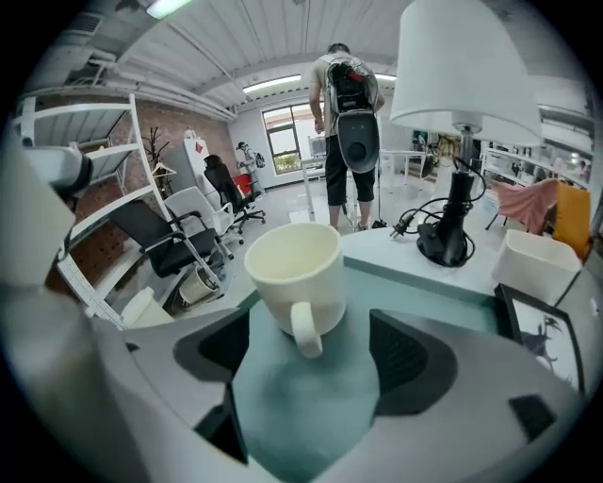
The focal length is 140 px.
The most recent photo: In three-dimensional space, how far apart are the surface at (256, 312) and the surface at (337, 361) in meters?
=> Straight-line distance, the surface at (256, 312) to the surface at (337, 361): 0.11 metres.
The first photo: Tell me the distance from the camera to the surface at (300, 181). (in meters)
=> From where the picture was taken, the surface at (300, 181) is about 4.62 metres away.
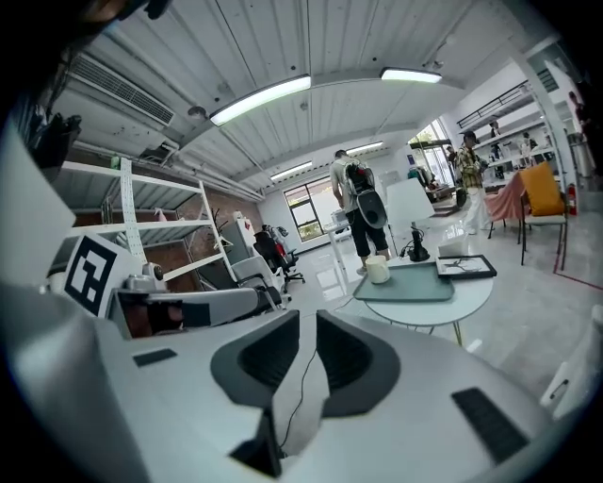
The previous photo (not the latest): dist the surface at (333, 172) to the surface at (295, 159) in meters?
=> The estimated distance from the surface at (295, 159) to the surface at (333, 172) is 3.86 metres.
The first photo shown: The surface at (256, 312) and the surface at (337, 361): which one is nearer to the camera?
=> Of the surface at (256, 312) and the surface at (337, 361), the one in front from the camera's view is the surface at (337, 361).
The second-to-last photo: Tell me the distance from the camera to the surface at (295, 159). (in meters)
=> The estimated depth of the surface at (295, 159) from the camera is 4.36 metres.
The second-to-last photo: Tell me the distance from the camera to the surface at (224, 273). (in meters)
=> The surface at (224, 273) sits 1.29 metres from the camera.
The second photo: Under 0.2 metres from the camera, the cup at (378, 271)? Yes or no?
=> no
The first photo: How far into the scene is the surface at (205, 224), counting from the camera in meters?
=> The scene depth at the surface at (205, 224) is 1.21 metres.
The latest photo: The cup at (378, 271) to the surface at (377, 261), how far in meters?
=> The distance of the cup at (378, 271) from the surface at (377, 261) is about 0.04 metres.
